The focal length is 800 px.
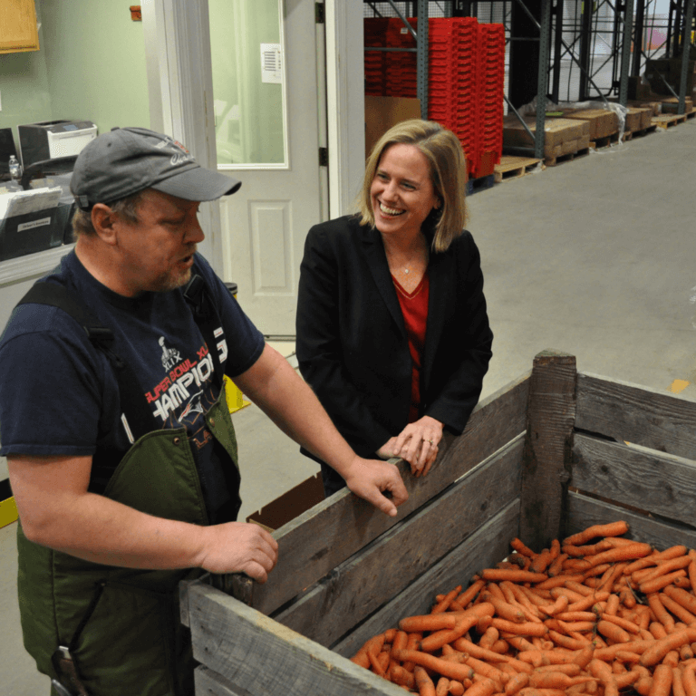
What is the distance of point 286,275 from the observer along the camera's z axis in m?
5.64

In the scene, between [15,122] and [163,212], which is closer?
[163,212]

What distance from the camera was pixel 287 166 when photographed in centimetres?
538

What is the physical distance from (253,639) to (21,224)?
3051 millimetres

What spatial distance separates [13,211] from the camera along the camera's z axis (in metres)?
3.81

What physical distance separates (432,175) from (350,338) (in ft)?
1.56

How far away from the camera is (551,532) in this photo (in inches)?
100

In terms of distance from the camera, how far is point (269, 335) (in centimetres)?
566

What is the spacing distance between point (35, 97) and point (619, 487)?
145 inches

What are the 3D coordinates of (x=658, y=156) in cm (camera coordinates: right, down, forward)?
(491, -303, 1263)

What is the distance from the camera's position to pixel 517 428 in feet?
7.91

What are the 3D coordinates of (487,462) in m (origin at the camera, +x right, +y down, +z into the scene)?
(0.40, 0.33, 2.32)

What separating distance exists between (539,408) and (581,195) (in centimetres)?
835

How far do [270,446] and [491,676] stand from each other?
252cm

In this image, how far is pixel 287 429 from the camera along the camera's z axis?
1.86 metres

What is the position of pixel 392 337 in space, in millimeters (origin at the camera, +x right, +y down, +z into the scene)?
(118, -28, 2111)

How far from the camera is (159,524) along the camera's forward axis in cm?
132

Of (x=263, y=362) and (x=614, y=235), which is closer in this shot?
(x=263, y=362)

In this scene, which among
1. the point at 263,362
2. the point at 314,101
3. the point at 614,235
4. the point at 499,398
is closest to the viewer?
the point at 263,362

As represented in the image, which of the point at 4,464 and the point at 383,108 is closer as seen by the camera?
the point at 4,464

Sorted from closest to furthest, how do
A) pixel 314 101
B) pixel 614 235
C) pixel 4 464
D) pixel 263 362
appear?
1. pixel 263 362
2. pixel 4 464
3. pixel 314 101
4. pixel 614 235

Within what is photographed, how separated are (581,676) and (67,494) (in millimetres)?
1321

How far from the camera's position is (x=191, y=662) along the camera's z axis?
5.28ft
